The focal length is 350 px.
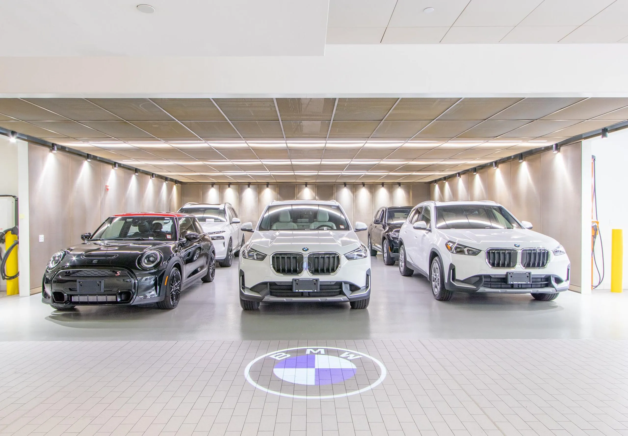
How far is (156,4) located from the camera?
2.69 m

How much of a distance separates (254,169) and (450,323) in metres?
9.19

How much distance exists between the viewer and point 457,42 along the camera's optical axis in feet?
14.3

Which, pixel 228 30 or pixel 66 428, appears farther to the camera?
pixel 228 30

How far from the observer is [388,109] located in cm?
531

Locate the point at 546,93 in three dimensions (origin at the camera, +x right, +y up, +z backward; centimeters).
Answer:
(306, 164, -453)

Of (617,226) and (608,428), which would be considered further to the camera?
(617,226)

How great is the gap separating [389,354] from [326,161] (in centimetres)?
798

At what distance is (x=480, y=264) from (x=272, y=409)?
12.6ft

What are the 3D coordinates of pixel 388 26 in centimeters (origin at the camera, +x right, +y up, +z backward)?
(85, 219, -395)

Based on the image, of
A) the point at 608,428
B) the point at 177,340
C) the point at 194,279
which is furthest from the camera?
the point at 194,279

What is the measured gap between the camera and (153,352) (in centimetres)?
353

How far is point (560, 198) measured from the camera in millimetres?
7293

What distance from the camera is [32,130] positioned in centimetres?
628

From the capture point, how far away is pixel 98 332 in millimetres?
4199

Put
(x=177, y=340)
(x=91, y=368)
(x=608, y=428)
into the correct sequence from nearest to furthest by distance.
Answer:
1. (x=608, y=428)
2. (x=91, y=368)
3. (x=177, y=340)

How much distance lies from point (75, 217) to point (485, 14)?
9.08 meters

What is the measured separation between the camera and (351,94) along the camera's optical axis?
460 cm

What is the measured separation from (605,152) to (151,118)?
29.4 feet

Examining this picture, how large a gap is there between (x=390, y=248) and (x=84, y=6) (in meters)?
8.50

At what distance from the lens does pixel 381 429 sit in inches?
86.7

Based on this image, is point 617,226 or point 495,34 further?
point 617,226

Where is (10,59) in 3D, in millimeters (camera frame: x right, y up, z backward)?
(-3924, 2052, -4457)
